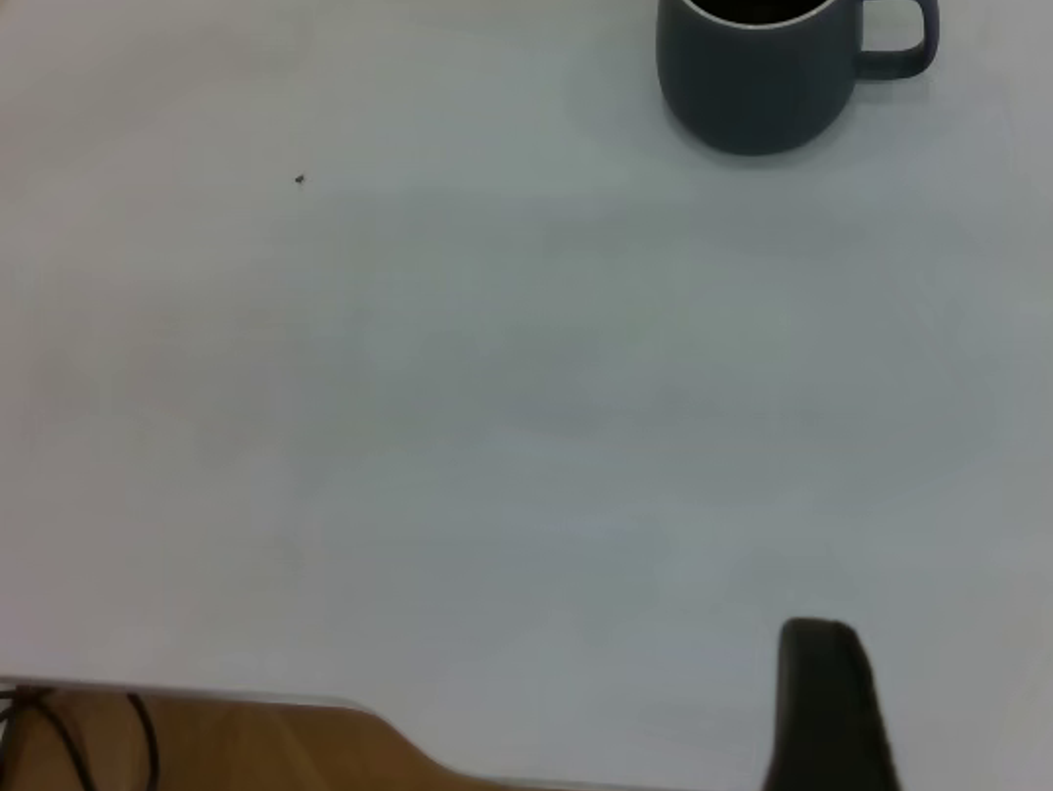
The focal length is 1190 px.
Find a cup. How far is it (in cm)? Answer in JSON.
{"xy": [750, 87], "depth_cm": 52.3}
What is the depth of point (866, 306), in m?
0.543
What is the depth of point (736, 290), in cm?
55.0
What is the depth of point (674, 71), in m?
0.551
